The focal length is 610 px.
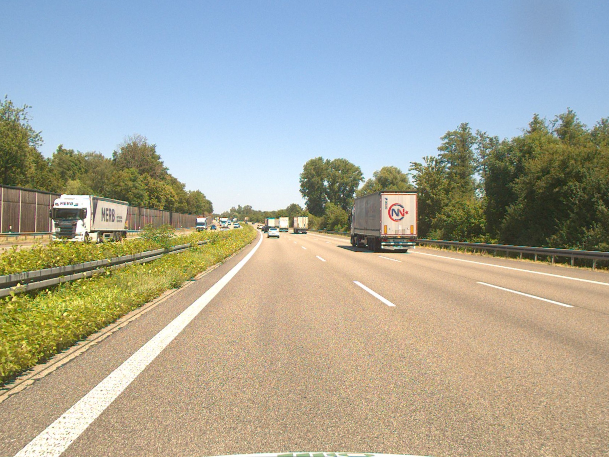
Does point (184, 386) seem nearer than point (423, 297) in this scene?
Yes

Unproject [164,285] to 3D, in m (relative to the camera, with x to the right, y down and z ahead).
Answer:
(-3.36, 1.30, 14.64)

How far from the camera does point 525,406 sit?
5423 mm

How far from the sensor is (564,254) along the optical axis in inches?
1146

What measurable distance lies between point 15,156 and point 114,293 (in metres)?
53.8

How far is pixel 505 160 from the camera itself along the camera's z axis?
4584 cm

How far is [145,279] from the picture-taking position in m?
14.6

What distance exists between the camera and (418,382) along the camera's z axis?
6.26 metres

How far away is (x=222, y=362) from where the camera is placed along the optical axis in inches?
281

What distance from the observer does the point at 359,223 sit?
52.7 metres

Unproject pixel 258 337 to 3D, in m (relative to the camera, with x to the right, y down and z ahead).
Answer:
(-0.67, 1.51, 8.87)

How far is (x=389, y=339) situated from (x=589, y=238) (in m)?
27.3

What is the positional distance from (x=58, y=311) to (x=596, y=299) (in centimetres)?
1165

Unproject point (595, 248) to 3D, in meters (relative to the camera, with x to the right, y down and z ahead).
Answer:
(14.79, 0.96, 31.54)

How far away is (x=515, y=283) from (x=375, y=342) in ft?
36.9

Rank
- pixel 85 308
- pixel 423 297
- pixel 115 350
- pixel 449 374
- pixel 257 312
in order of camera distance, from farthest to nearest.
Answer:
pixel 423 297 → pixel 257 312 → pixel 85 308 → pixel 115 350 → pixel 449 374

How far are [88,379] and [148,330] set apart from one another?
10.2 ft

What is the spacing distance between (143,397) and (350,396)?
1902 millimetres

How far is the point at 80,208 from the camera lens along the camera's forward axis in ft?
167

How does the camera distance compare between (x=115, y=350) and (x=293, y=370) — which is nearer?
(x=293, y=370)

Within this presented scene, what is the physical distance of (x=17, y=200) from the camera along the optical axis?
2258 inches

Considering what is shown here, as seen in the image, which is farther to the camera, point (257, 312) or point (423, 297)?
point (423, 297)

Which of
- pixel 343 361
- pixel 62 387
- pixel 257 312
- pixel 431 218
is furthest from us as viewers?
pixel 431 218
